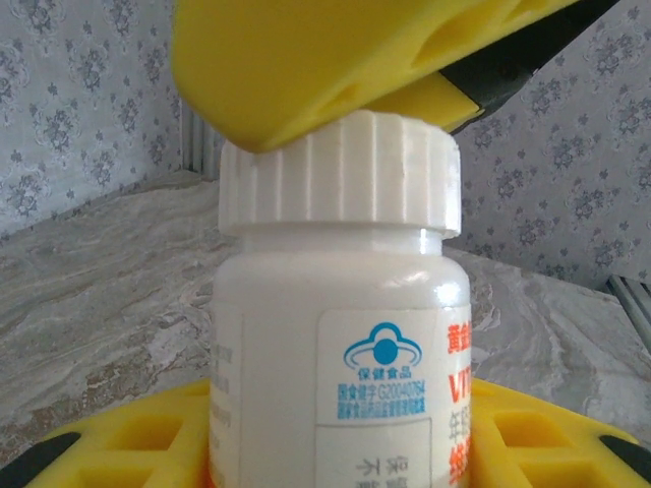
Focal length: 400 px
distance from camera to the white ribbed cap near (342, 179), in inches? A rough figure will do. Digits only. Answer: 2
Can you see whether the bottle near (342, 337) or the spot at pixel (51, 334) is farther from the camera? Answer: spot at pixel (51, 334)
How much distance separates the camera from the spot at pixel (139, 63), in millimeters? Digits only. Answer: 564
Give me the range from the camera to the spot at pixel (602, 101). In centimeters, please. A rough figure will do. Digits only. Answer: 53
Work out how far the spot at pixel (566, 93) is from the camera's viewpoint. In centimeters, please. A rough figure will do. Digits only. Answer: 54
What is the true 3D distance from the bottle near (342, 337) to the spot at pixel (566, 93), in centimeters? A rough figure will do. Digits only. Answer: 63
